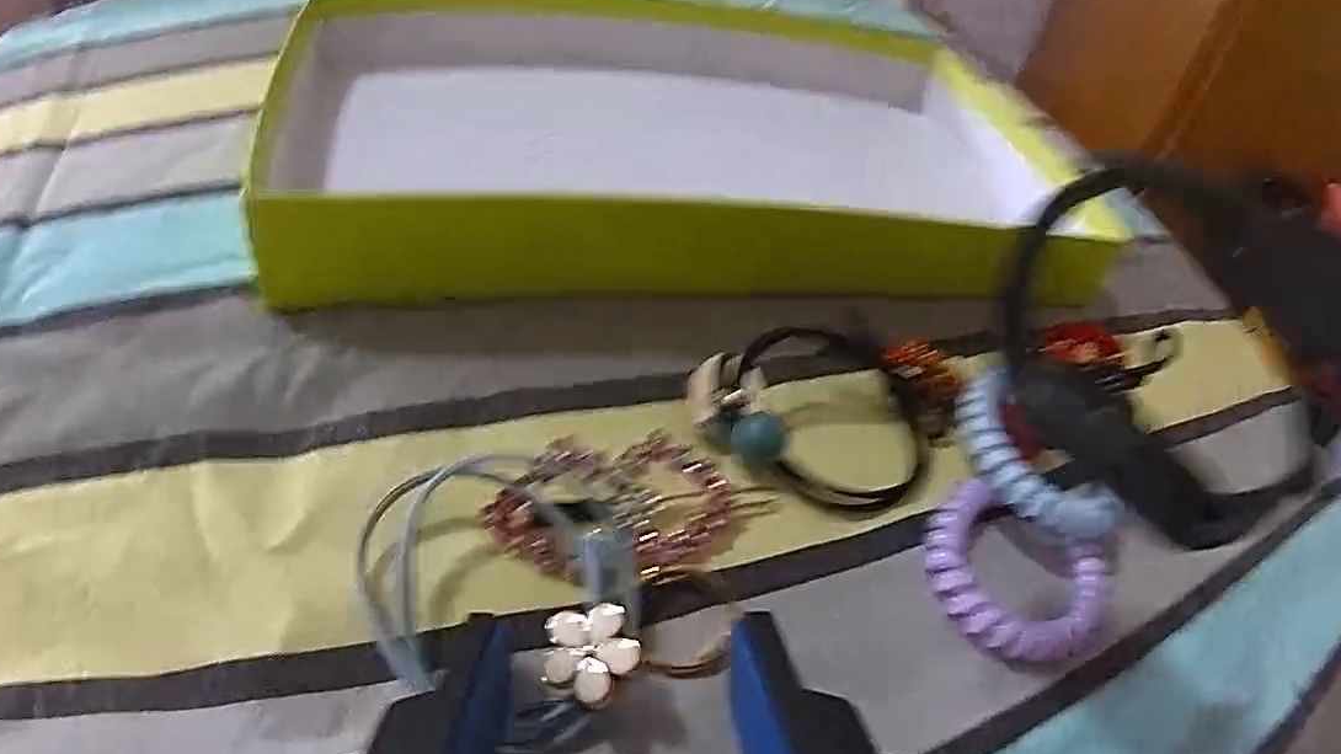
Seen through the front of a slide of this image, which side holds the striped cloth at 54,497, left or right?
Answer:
left
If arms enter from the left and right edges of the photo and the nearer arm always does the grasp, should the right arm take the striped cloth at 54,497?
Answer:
no
